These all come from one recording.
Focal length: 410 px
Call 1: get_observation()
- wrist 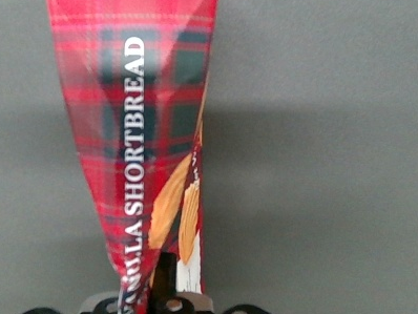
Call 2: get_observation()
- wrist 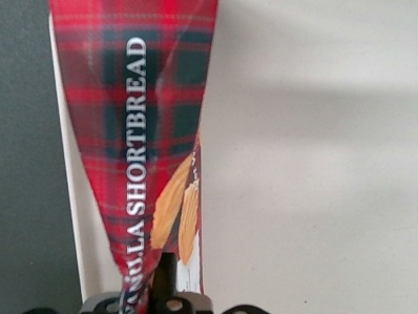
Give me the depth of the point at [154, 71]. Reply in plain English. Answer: 0.084 meters, roughly.
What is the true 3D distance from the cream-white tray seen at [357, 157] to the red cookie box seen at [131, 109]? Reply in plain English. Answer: 0.186 meters or so.
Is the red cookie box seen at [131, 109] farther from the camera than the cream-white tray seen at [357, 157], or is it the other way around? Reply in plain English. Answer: That would be the cream-white tray.
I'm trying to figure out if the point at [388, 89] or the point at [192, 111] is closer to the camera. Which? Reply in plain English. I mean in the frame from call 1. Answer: Pretty sure it's the point at [192, 111].
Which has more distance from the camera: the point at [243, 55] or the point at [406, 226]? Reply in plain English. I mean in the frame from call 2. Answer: Farther: the point at [406, 226]
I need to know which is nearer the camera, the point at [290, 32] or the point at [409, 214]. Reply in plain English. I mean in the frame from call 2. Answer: The point at [290, 32] is closer.
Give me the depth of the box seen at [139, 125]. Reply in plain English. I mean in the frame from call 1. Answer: It's roughly 0.085 meters from the lens.
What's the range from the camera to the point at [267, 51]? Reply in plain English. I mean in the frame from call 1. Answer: Depth: 0.200 meters.
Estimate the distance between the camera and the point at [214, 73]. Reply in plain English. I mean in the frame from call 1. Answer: I'd estimate 0.202 meters.
